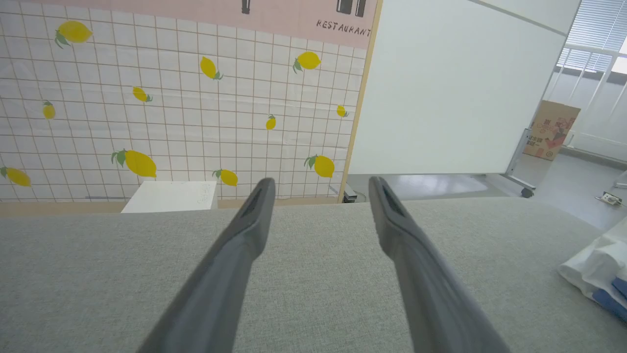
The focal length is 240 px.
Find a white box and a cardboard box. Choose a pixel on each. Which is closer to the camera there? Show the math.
White box: pixel (171, 195), depth ≈ 71.8 cm
Cardboard box: pixel (551, 130), depth ≈ 216.1 cm
Compare the depths: 71.8 < 216.1
Closer: white box
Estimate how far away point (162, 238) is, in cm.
28.0
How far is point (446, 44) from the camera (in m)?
1.01
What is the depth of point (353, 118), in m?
0.84
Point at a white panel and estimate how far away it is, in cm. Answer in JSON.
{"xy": [451, 88], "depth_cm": 110.9}
